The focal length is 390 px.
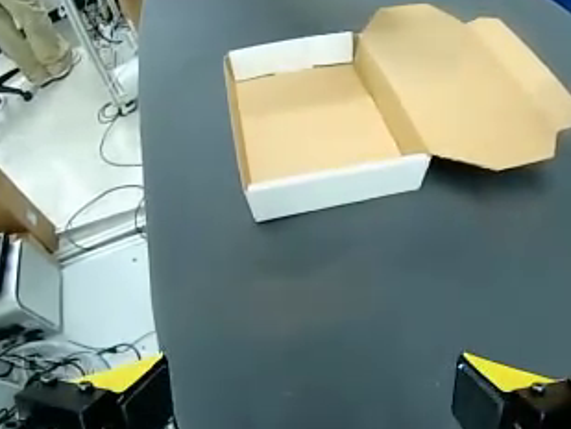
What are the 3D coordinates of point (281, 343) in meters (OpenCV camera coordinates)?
(-0.003, 0.087, 0.255)

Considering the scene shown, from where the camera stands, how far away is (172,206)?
33.7cm

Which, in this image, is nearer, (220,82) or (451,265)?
(451,265)

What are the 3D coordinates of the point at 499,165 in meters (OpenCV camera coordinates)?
(0.163, -0.039, 0.264)

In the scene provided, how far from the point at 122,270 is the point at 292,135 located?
937mm

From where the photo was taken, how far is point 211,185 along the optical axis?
1.125ft

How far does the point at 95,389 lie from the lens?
0.074 meters

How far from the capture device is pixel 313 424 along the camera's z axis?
22.1 cm

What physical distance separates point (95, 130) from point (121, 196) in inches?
20.32

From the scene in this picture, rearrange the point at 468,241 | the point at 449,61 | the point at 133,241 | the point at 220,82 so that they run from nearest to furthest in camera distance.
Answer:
the point at 468,241, the point at 449,61, the point at 220,82, the point at 133,241

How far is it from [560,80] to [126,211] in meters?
1.300

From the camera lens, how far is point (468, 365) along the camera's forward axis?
0.307 ft

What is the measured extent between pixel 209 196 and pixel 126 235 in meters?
1.015

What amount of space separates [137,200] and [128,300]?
0.430 meters

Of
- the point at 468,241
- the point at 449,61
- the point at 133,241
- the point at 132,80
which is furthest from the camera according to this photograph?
the point at 132,80

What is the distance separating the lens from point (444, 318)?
247 mm

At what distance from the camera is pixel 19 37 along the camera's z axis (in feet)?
5.845

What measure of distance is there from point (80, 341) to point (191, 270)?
93.4 centimetres

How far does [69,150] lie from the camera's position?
1.610 meters

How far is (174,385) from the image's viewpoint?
0.245 m

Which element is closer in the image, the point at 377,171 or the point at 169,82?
the point at 377,171

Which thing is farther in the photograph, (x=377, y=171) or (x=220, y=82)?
(x=220, y=82)

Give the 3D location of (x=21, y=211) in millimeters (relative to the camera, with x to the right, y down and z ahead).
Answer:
(-893, -18, 1092)
